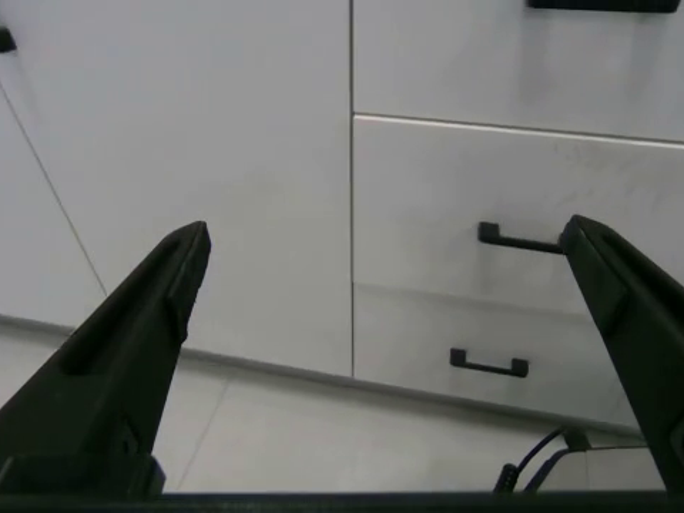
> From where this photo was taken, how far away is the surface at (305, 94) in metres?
0.44 m
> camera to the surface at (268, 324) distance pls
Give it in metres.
0.66 m
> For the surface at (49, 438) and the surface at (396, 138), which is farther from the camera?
The surface at (396, 138)
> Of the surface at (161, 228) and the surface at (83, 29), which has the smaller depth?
The surface at (83, 29)
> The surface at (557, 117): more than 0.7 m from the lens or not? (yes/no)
No
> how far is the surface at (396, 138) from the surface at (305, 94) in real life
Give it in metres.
0.09 m
